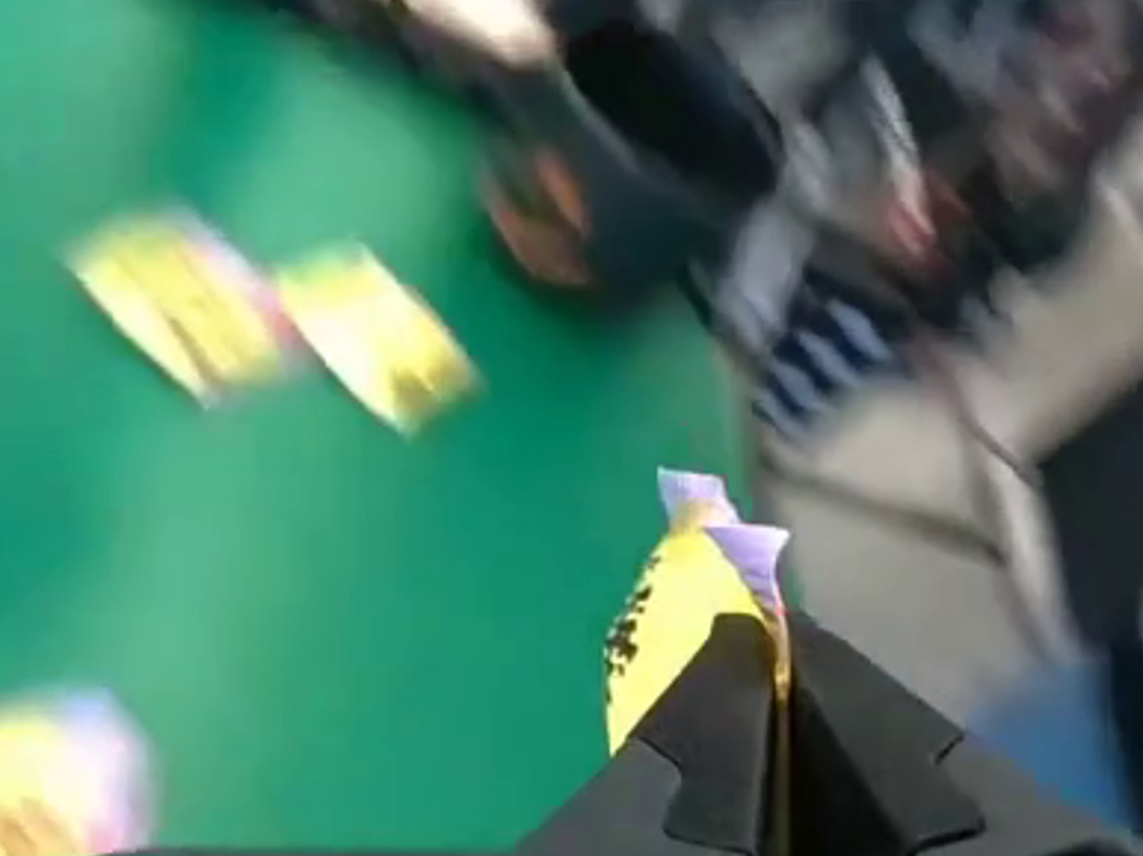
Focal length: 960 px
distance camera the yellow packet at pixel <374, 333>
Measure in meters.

About 0.511m from the camera.

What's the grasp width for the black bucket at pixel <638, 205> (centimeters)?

I'd estimate 12.0cm.

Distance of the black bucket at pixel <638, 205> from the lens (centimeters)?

It's about 50.4cm away.

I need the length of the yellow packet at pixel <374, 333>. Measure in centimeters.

10.6cm end to end.

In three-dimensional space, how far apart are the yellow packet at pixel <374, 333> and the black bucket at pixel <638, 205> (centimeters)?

Approximately 15.6cm.

